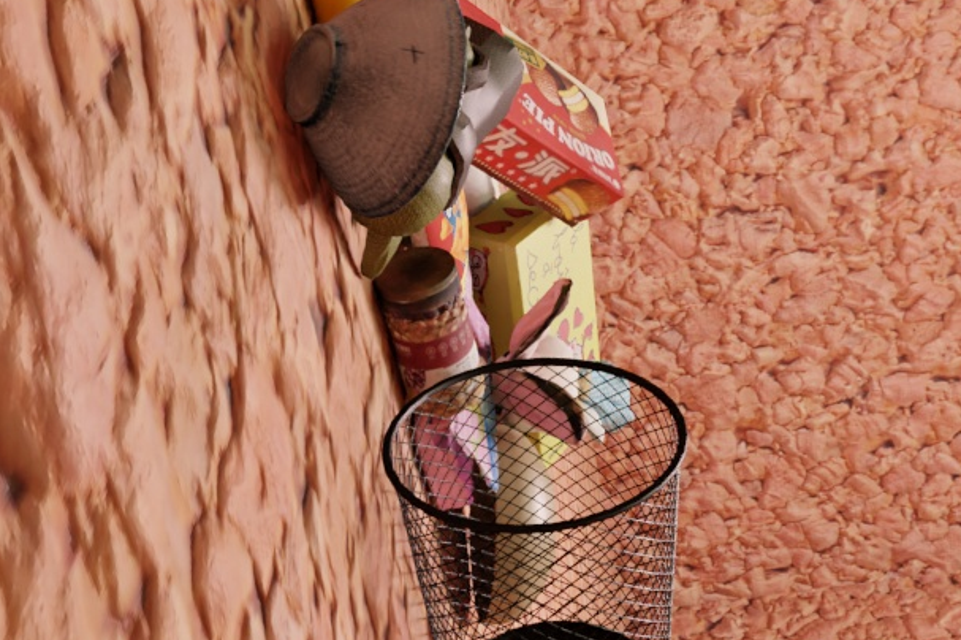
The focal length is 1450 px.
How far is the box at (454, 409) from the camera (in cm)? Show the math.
Edge pixels: (429, 246), (464, 512)
Actual span ~ 20.3 cm
Apparent span = sqrt((464 - 429)**2 + (512 - 246)**2) = 268 px
Distance = focal length * actual span / apparent span = 1450 * 20.3 / 268 = 109.8 cm
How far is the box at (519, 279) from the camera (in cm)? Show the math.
Edge pixels: (504, 193), (502, 358)
Actual span ~ 14.4 cm
Apparent span = sqrt((504 - 502)**2 + (358 - 193)**2) = 165 px
Distance = focal length * actual span / apparent span = 1450 * 14.4 / 165 = 126.5 cm
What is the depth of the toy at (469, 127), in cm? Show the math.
Edge pixels: (508, 37), (365, 278)
Actual span ~ 17.1 cm
Apparent span = sqrt((508 - 365)**2 + (278 - 37)**2) = 280 px
Distance = focal length * actual span / apparent span = 1450 * 17.1 / 280 = 88.6 cm
